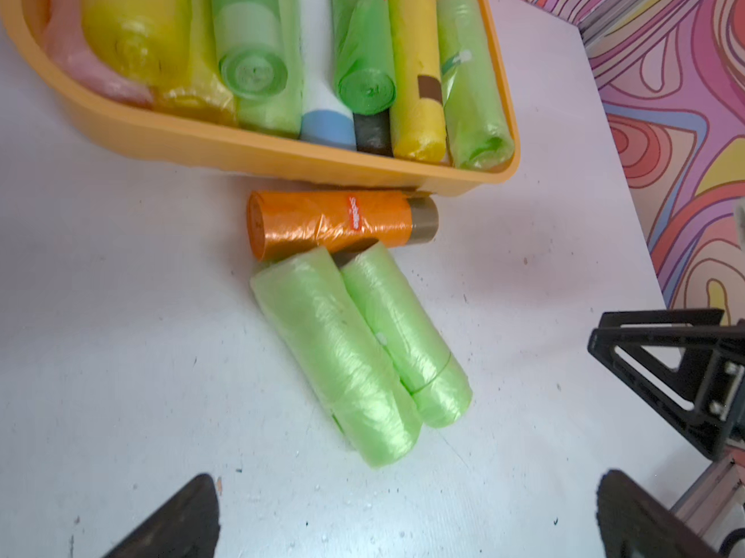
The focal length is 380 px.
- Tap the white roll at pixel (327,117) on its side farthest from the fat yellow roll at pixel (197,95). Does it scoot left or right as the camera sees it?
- left
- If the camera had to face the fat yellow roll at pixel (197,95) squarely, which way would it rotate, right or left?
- left
